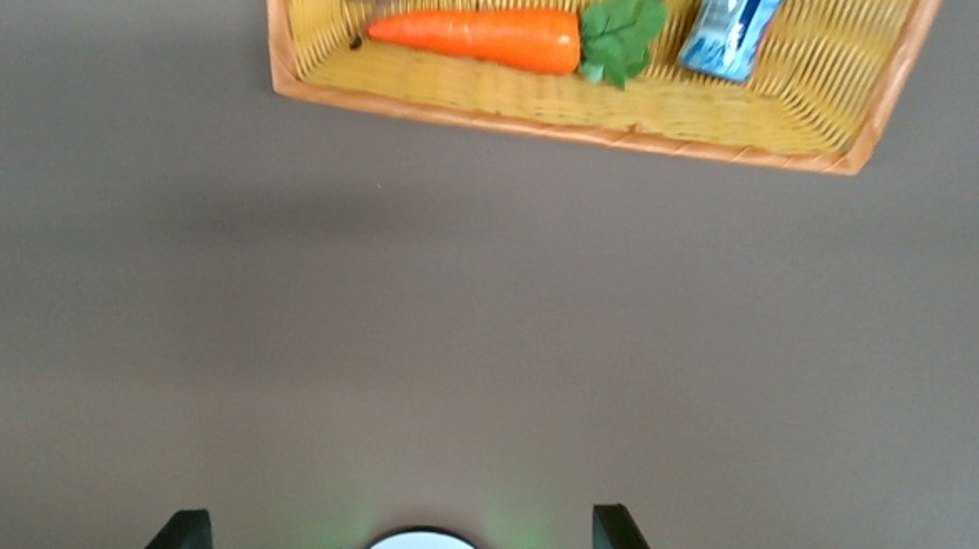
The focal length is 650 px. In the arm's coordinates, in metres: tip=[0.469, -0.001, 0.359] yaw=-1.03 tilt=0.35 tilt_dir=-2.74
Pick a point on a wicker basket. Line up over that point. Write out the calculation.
Wicker basket: at (854, 19)
Going straight down, the gripper lands at: (450, 152)
Offset right in the picture ≈ 0.264 m
Offset up in the picture ≈ 0.091 m
Picture right, in the arm's axes = (cos(yaw), sin(yaw)) = (cos(-1.03), sin(-1.03)) = (0.515, -0.857)
Picture up, in the arm's axes = (-sin(yaw), cos(yaw)) = (0.857, 0.515)
Move = offset right × picture right + offset up × picture up = 0.264 × (0.515, -0.857) + 0.091 × (0.857, 0.515) = (0.214, -0.179) m
New position = tip + move = (0.469, -0.001) + (0.214, -0.179) = (0.683, -0.180) m
Length of the move = √(0.214² + (-0.179)²) = 0.279 m
Lined up before moving (within 0.02 m)? 0.279 ≥ 0.02, so no
